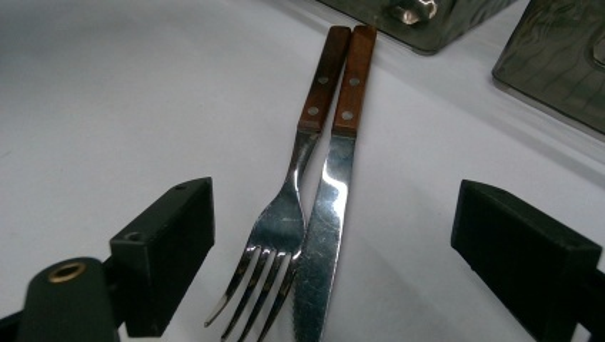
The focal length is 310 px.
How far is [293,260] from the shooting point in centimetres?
12.5

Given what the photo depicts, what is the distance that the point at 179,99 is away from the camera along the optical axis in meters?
0.190

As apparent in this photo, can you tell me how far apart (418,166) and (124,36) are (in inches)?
9.34

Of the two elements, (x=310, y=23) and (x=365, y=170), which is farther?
(x=310, y=23)

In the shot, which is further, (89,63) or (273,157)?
(89,63)

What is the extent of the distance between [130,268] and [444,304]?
10.5 centimetres

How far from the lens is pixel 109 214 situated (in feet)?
0.469

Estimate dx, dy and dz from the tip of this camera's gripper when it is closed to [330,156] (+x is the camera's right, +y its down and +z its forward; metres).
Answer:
(0.005, -0.014, 0.042)

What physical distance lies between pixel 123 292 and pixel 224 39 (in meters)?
0.209

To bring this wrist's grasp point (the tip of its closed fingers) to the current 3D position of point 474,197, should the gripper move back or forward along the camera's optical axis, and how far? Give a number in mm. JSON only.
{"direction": "back", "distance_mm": 27}

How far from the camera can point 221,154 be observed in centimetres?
16.2

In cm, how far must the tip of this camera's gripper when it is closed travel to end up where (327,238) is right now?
2.7

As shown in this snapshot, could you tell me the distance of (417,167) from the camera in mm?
151

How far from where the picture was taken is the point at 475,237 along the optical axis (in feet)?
0.280

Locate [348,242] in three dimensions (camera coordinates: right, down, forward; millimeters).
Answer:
(20, 30, 130)

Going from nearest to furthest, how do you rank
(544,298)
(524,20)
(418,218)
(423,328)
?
(544,298)
(423,328)
(418,218)
(524,20)

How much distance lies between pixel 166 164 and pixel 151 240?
0.108 metres

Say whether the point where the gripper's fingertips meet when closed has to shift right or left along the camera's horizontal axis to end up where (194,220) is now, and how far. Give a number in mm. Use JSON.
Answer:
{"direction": "left", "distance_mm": 36}

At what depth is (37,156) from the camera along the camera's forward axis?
0.168m

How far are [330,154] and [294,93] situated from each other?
54 mm

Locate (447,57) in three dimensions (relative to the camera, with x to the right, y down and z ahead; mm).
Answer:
(96, -75, 204)

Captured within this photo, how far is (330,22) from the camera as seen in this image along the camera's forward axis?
23.4 cm

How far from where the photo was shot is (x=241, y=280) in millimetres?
121

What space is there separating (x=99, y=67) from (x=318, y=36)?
15.7 centimetres

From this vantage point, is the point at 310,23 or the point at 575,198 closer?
the point at 575,198

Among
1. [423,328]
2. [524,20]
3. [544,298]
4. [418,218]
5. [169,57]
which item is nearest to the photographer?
[544,298]

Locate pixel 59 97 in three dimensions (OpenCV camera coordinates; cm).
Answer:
(-15.6, -4.7, 19.8)
